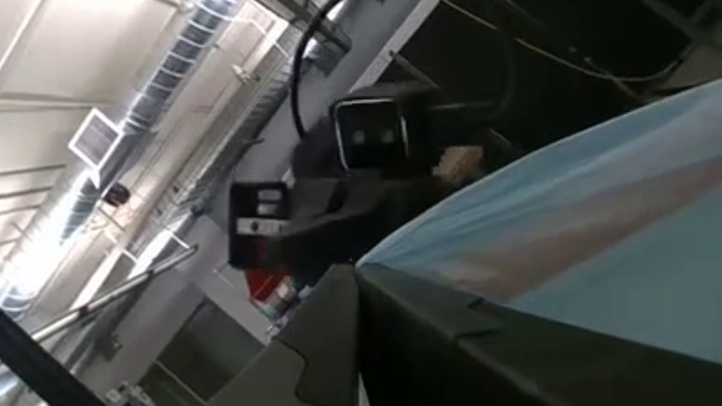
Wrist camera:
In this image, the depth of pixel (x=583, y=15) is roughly 175.4 in.
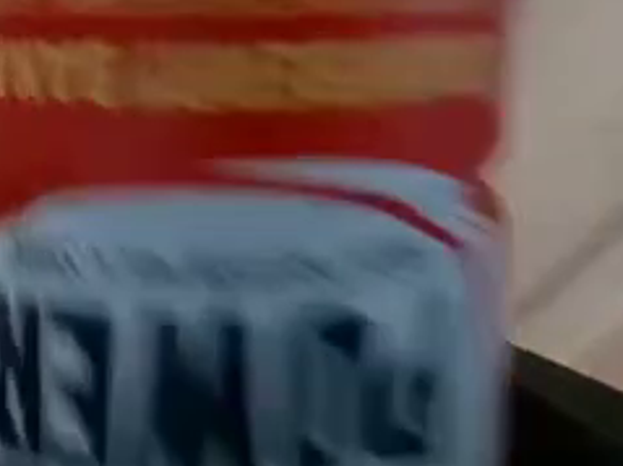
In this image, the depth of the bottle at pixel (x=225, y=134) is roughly 2.5 in.
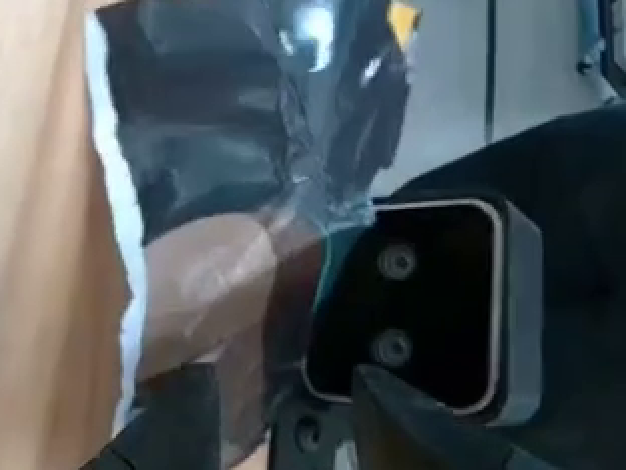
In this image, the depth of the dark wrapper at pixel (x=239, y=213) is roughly 4.9 in.
